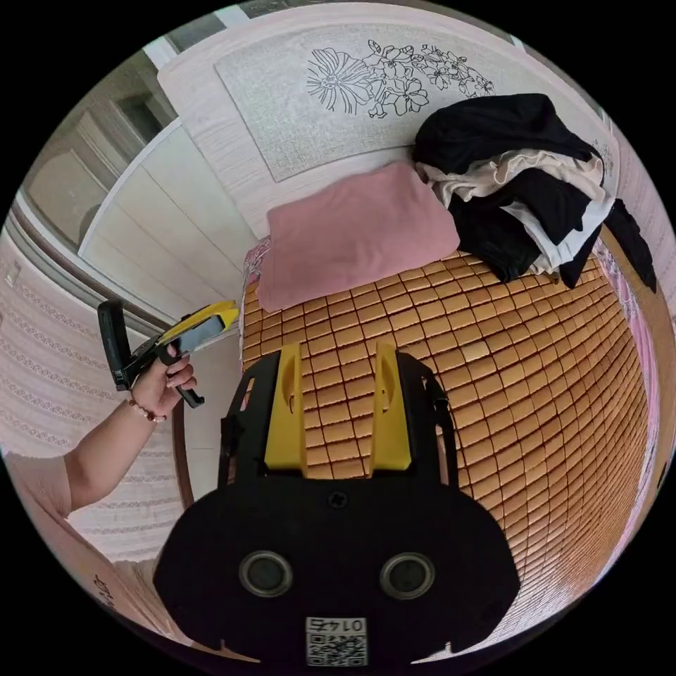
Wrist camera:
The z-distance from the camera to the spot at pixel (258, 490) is 4.5 centimeters.
